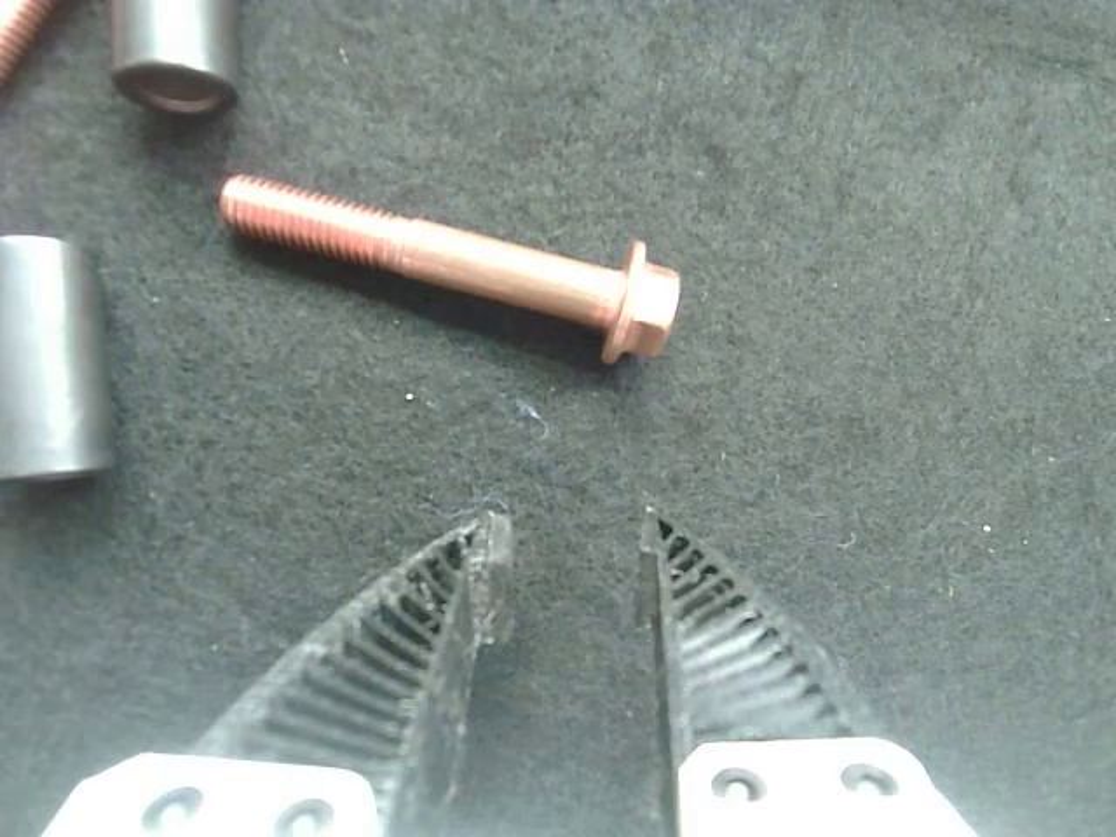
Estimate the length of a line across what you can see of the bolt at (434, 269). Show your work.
Actual size ≈ 7.2 cm
Endpoints: (270, 242), (674, 310)
Size in pixels = √((674 - 270)² + (310 - 242)²) = 410 px
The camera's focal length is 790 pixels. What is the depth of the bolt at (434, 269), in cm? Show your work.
Distance from the camera = focal length × actual size / size in pixels = 790 × 7.2 / 410 = 13.9 cm
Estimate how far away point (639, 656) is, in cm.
14.6
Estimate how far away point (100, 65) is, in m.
0.139
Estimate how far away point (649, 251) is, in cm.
15.3
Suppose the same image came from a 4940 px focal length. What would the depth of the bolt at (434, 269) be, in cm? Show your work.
Distance from the camera = focal length × actual size / size in pixels = 4940 × 7.2 / 410 = 86.8 cm
